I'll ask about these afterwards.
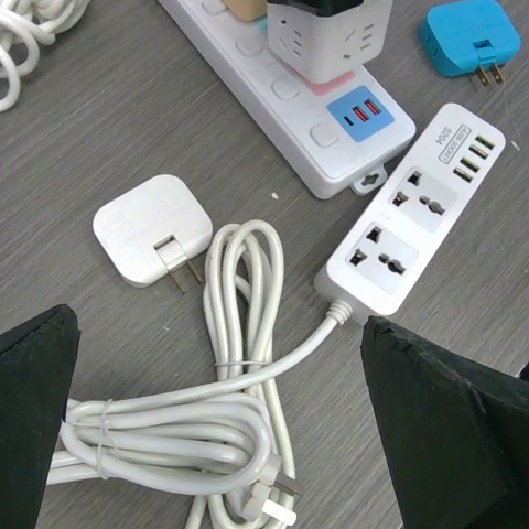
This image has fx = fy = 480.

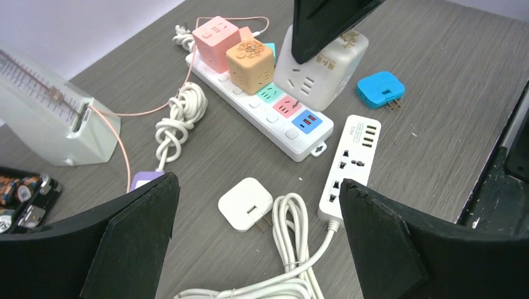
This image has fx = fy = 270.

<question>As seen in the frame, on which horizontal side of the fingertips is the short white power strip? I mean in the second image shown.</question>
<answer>right</answer>
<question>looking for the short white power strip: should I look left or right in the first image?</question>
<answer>right</answer>
